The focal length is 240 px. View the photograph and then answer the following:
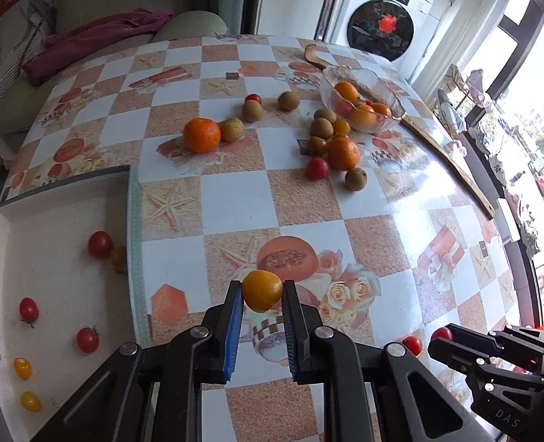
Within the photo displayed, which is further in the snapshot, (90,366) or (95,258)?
(95,258)

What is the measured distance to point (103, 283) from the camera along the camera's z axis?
0.155 meters

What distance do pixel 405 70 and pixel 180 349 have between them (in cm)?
218.2

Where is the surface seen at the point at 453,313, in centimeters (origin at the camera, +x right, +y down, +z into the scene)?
(21.4, 10.5, 19.8)

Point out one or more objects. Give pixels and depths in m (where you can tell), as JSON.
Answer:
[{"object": "white tray", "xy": [57, 210]}, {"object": "worktop", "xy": [245, 203], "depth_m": 0.215}, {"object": "yellow tomato", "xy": [263, 290], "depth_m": 0.111}]

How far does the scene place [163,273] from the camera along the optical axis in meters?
0.175

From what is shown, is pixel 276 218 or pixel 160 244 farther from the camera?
pixel 276 218

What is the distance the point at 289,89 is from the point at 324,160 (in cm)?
16.1

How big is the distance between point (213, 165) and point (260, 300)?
0.160 metres

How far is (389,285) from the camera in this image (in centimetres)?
20.2

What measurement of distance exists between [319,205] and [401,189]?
0.123 metres

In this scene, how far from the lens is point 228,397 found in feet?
0.459

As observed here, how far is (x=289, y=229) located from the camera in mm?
211

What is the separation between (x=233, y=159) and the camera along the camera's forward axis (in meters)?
0.236

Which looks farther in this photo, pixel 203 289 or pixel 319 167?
pixel 319 167

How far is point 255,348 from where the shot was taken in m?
0.161

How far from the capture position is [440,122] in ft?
4.014

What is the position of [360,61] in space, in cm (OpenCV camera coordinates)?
(20.4, -36.1, 41.6)
